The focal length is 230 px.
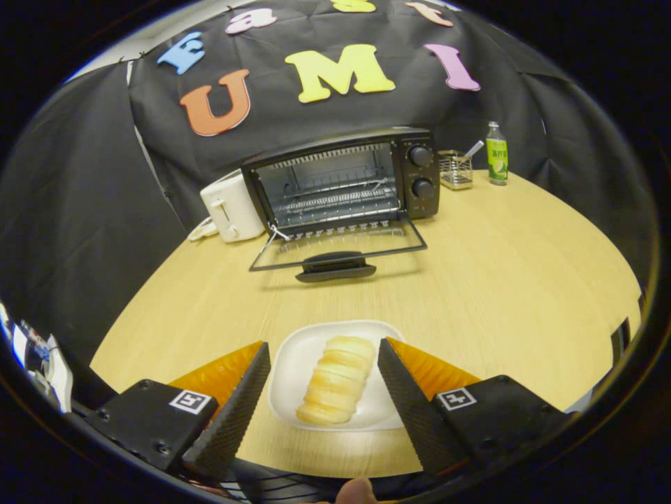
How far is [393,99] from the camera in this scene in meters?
0.609

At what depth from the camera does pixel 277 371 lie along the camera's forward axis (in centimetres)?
20.0

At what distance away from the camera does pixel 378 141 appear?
313 mm

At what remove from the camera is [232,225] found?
46.7 cm

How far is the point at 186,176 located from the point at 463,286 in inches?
40.60

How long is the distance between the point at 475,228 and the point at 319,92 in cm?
71.3

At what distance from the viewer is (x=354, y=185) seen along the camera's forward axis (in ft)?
1.728

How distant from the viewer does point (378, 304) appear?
0.259 metres

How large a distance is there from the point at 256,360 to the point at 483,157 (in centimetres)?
99.7

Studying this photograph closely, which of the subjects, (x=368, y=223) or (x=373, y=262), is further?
(x=368, y=223)

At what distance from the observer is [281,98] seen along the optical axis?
0.623 meters

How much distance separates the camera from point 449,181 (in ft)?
1.640

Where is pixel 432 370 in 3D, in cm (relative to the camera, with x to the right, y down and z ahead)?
(5.0, 6.8, 9.3)

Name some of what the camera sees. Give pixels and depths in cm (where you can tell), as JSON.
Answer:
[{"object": "bread", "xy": [337, 379], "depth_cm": 15.1}, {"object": "white toaster", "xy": [228, 204], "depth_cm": 43.7}, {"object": "toaster oven", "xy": [345, 179], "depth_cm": 56.5}, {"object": "wire holder", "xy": [456, 169]}, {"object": "white plate", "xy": [298, 350], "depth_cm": 22.6}]

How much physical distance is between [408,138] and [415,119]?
1.659 feet

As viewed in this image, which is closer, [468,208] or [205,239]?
[468,208]

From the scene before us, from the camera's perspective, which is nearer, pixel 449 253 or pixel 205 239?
pixel 449 253

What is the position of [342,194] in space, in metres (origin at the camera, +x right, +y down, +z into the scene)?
(0.016, -0.149, 0.502)
